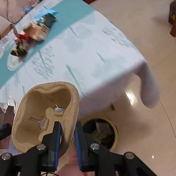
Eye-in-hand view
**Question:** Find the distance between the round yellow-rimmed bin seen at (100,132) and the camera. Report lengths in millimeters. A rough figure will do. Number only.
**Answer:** 737

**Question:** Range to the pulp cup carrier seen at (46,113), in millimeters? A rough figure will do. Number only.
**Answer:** 164

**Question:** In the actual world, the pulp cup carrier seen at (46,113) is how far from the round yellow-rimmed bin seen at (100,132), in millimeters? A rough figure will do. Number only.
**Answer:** 648

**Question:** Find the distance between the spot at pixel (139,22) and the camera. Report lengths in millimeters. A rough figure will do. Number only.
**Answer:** 952

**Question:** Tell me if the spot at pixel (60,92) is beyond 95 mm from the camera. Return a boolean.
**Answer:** True

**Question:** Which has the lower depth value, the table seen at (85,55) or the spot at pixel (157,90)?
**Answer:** table seen at (85,55)

